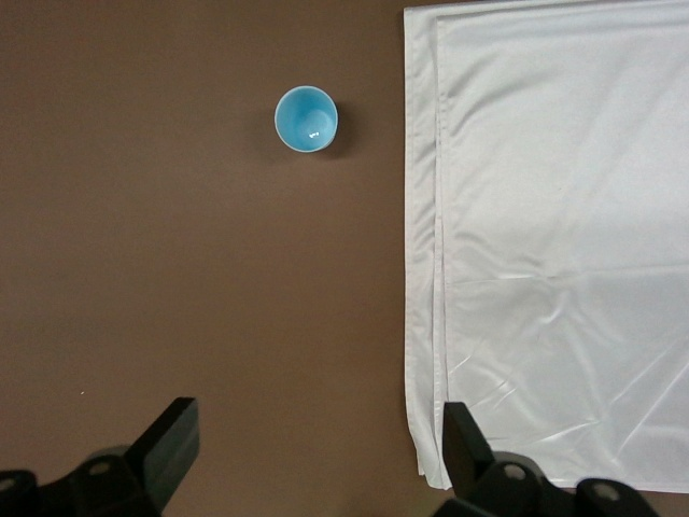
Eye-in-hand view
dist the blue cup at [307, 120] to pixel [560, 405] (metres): 0.555
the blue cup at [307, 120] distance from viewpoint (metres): 0.572
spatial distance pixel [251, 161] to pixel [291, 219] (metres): 0.099
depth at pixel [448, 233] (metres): 0.587
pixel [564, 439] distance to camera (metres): 0.626
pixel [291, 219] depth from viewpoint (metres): 0.600
